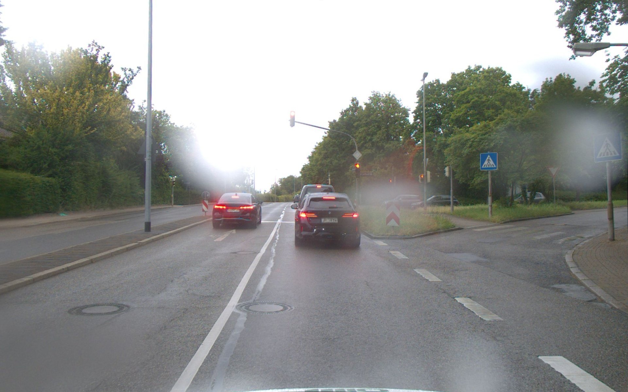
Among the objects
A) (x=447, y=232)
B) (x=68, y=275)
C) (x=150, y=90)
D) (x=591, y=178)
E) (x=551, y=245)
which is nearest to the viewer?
(x=68, y=275)

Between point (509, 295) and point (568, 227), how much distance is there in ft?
52.1

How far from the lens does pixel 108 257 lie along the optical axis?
475 inches

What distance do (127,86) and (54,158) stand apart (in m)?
9.64

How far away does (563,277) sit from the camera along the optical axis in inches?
404

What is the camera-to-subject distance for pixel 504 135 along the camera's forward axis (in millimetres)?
27912

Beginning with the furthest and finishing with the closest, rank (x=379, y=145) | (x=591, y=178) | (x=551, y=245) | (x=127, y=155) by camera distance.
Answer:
(x=379, y=145), (x=591, y=178), (x=127, y=155), (x=551, y=245)

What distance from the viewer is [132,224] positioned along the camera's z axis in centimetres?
2461

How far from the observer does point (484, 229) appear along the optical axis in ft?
70.7

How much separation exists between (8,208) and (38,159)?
22.8 feet

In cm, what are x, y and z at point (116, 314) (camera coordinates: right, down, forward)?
(-263, 150, 687)

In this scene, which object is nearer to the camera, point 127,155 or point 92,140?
point 92,140

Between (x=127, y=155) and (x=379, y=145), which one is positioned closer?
(x=127, y=155)

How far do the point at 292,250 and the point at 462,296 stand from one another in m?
6.90

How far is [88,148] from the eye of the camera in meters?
36.0

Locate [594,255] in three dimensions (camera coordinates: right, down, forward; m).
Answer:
(6.57, 1.43, 12.62)

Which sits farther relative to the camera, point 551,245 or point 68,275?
point 551,245

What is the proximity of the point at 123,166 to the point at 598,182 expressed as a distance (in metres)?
57.8

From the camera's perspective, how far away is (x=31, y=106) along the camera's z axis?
32.7 metres

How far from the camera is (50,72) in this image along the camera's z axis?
34.9 metres

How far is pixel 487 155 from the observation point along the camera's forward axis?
26.6m

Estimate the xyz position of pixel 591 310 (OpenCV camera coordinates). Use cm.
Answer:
(373, 153, 722)

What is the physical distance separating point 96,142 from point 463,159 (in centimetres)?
2507
